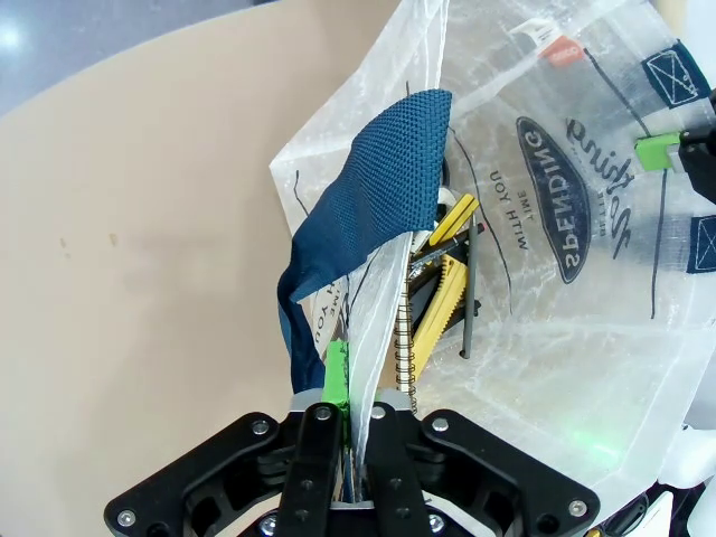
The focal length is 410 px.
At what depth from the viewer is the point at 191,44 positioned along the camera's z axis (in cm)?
37.6

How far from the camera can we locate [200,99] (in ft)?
1.244

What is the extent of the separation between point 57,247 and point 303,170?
265 millimetres

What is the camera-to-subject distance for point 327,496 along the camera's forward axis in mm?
77

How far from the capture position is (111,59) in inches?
13.84

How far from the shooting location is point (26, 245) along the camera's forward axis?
12.81 inches

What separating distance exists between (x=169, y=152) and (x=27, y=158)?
170mm

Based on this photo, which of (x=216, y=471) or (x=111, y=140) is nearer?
(x=216, y=471)

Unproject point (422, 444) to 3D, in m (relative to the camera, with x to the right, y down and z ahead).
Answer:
(0.020, 0.045, 0.101)

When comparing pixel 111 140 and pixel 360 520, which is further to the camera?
pixel 111 140

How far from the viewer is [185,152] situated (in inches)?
14.77

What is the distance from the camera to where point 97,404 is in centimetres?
34.3

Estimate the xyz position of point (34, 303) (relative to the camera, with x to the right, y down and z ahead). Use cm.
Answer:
(-32.2, 2.7, 32.7)

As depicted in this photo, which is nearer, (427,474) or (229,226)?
(427,474)

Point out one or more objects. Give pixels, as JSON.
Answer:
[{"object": "navy strap", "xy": [370, 191]}]

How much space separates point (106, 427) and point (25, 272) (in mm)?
182

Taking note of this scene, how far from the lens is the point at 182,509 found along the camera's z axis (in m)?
0.075

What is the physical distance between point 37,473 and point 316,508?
446mm
